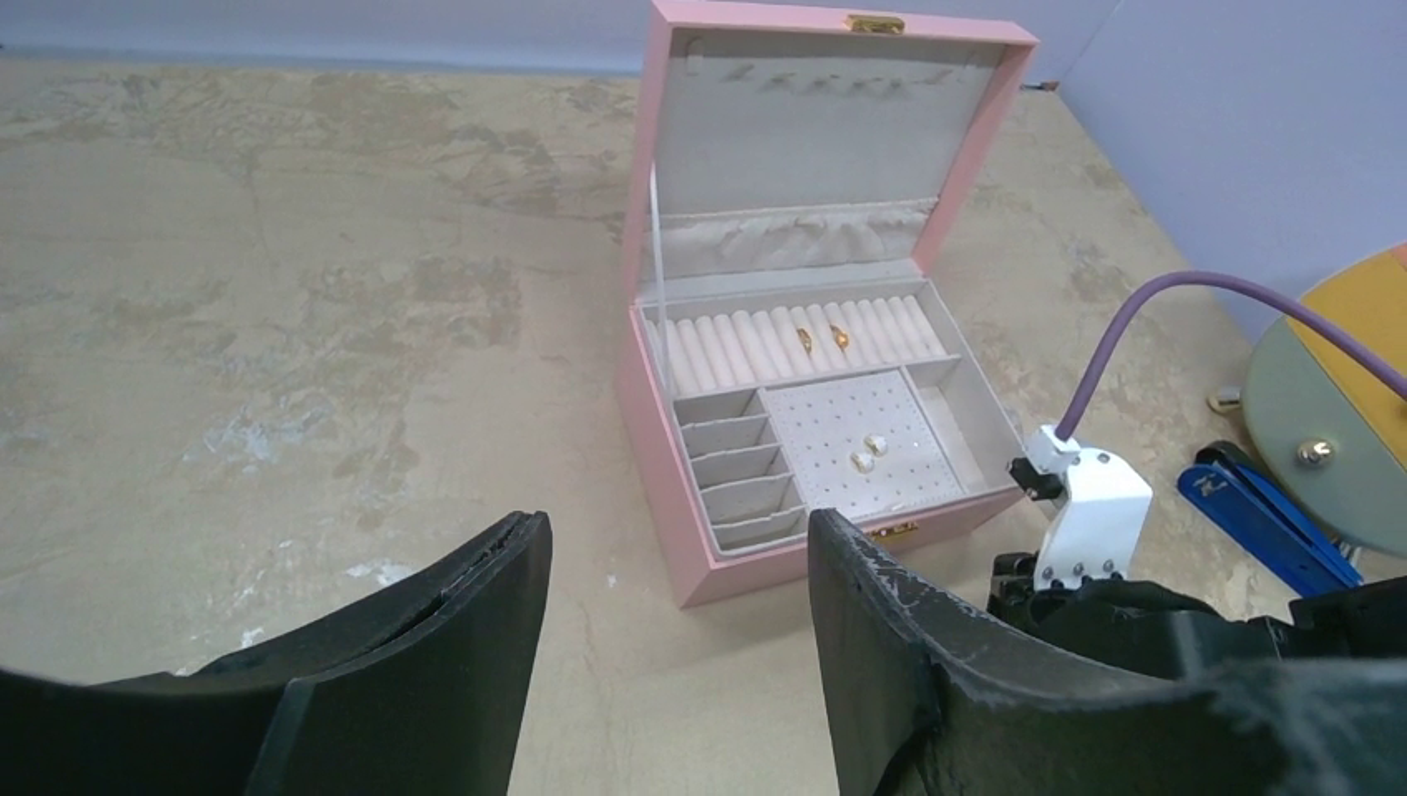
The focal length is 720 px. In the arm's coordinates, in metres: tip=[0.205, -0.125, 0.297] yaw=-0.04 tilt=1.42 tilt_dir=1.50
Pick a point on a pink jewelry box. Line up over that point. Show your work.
Pink jewelry box: at (808, 402)
Spot straight below the gripper: (568, 737)
Error right in the image ~ 0.122 m
Error up in the image ~ 0.187 m
Image right, in the arm's axes = (cos(yaw), sin(yaw)) = (cos(-0.04), sin(-0.04)) = (0.999, -0.040)
Image up, in the arm's axes = (-sin(yaw), cos(yaw)) = (0.040, 0.999)
Move = error right * image right + error up * image up = 0.122 * (0.999, -0.040) + 0.187 * (0.040, 0.999) = (0.129, 0.182) m
New position = tip + move = (0.205, -0.125) + (0.129, 0.182) = (0.334, 0.057) m
Length of the move = sqrt(0.129**2 + 0.182**2) = 0.223 m
Lined up to begin with (within 0.02 m)? 0.223 >= 0.02, so no
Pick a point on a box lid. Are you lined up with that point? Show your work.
Box lid: at (818, 123)
Spot straight below the gripper: (568, 737)
Error right in the image ~ 0.093 m
Error up in the image ~ 0.300 m
Image right, in the arm's axes = (cos(yaw), sin(yaw)) = (cos(-0.04), sin(-0.04)) = (0.999, -0.040)
Image up, in the arm's axes = (-sin(yaw), cos(yaw)) = (0.040, 0.999)
Move = error right * image right + error up * image up = 0.093 * (0.999, -0.040) + 0.300 * (0.040, 0.999) = (0.105, 0.296) m
New position = tip + move = (0.205, -0.125) + (0.105, 0.296) = (0.310, 0.171) m
Length of the move = sqrt(0.105**2 + 0.296**2) = 0.314 m
Lined up (within 0.02 m)? 0.314 >= 0.02, so no
